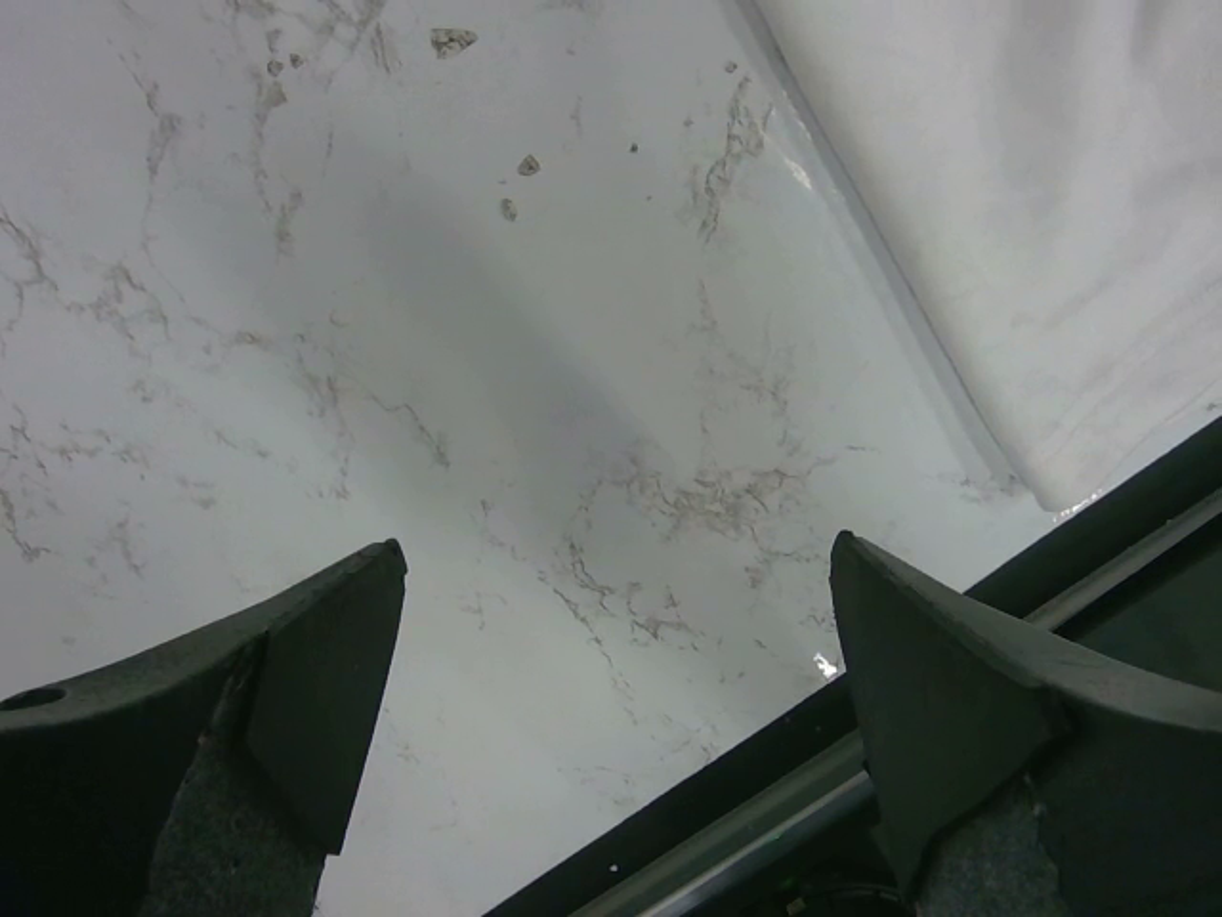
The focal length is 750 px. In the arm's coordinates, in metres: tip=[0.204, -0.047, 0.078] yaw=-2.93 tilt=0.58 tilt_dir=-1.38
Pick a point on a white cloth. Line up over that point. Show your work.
White cloth: at (1028, 144)
Going straight down, the gripper lands at: (613, 451)
Gap right in the picture ≈ 0.110 m
Gap up in the picture ≈ 0.084 m
Picture right, in the arm's axes = (cos(yaw), sin(yaw)) = (cos(-2.93), sin(-2.93)) = (-0.978, -0.210)
Picture up, in the arm's axes = (-sin(yaw), cos(yaw)) = (0.210, -0.978)
Move = gap right × picture right + gap up × picture up = 0.110 × (-0.978, -0.210) + 0.084 × (0.210, -0.978) = (-0.090, -0.105) m
Goal = tip + move = (0.204, -0.047) + (-0.090, -0.105) = (0.114, -0.152) m
Length of the move = √((-0.090)² + (-0.105)²) = 0.138 m
Lined up before the move (within 0.02 m)? 0.138 ≥ 0.02, so no
